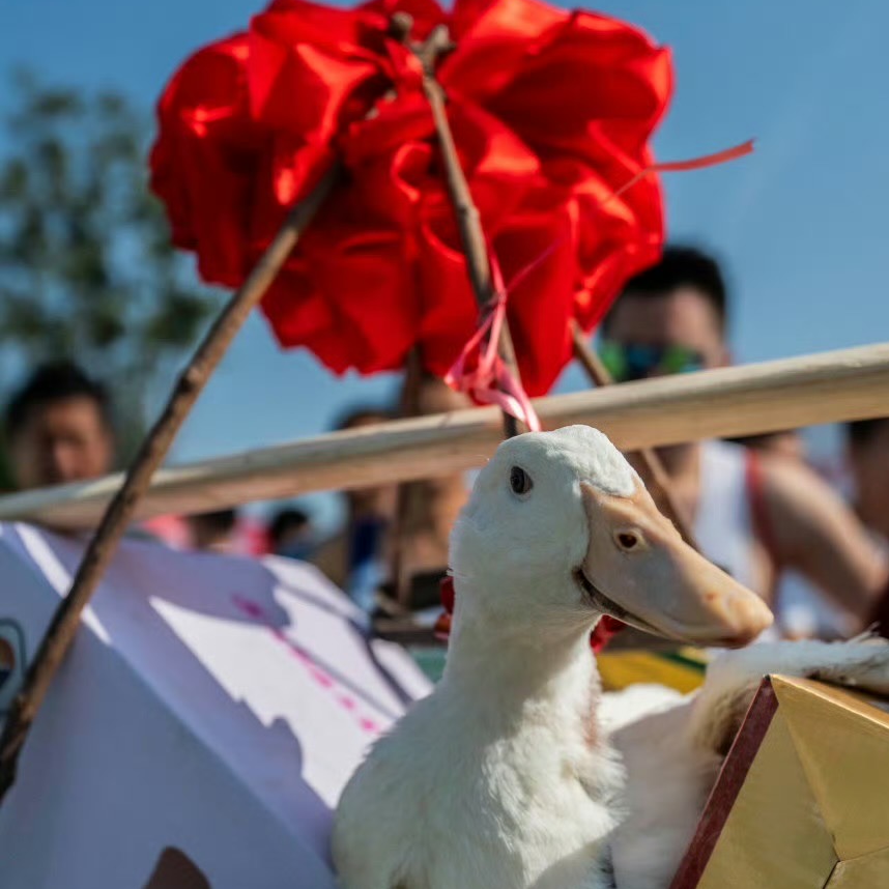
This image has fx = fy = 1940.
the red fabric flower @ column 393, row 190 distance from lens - 0.984 metres.
